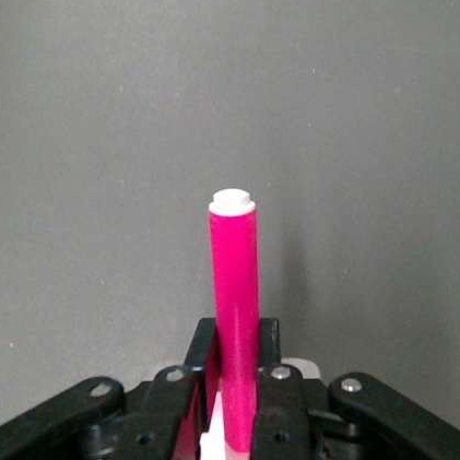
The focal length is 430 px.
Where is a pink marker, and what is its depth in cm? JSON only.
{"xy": [236, 297], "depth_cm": 14.1}
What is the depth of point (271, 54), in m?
0.353
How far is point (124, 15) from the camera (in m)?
0.355
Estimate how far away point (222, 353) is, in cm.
15.0
